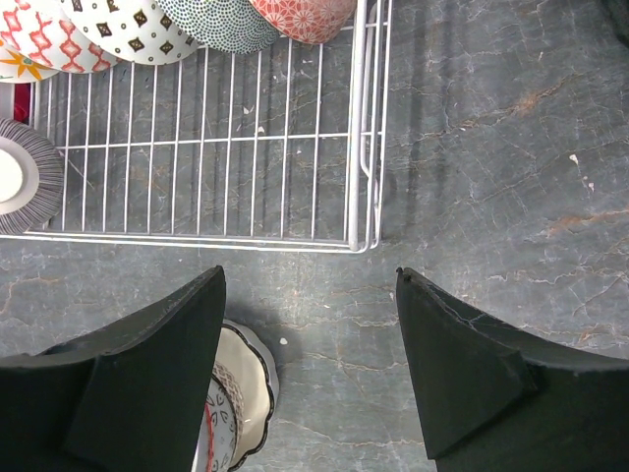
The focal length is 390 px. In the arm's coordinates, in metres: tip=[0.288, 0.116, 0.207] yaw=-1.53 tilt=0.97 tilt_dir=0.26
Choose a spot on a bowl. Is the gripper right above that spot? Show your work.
Bowl: at (134, 29)
Spot straight below the gripper: (379, 265)
Offset right in the picture ≈ -0.164 m
Offset up in the picture ≈ 0.177 m
Picture right, in the arm's axes = (cos(yaw), sin(yaw)) = (cos(-1.53), sin(-1.53)) = (0.041, -0.999)
Picture up, in the arm's axes = (-sin(yaw), cos(yaw)) = (0.999, 0.041)
Move = offset right * picture right + offset up * picture up = -0.164 * (0.041, -0.999) + 0.177 * (0.999, 0.041) = (0.170, 0.171) m
Target = tip + move = (0.288, 0.116) + (0.170, 0.171) = (0.458, 0.287) m
Length of the move = sqrt(0.170^2 + 0.171^2) = 0.241 m
Lined up (within 0.02 m)? 0.241 >= 0.02, so no
